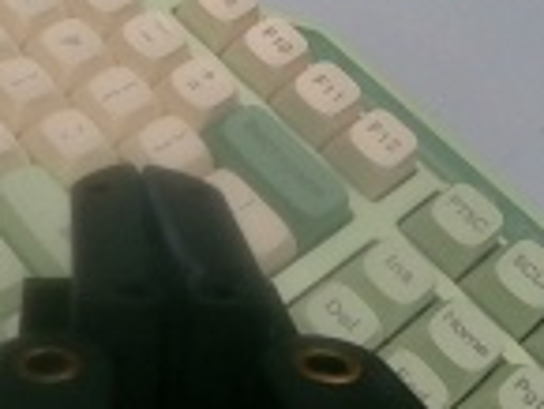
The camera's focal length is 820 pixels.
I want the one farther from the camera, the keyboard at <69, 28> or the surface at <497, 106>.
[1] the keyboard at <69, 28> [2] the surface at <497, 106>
2
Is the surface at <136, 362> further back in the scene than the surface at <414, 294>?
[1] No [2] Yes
1
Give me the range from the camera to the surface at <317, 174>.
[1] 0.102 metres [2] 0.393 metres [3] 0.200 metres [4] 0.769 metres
3
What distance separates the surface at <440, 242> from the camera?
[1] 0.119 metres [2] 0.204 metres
2
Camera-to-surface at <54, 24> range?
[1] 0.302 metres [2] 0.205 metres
2
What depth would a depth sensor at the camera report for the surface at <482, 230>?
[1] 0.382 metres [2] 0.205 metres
2
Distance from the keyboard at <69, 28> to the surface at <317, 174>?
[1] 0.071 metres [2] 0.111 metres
1
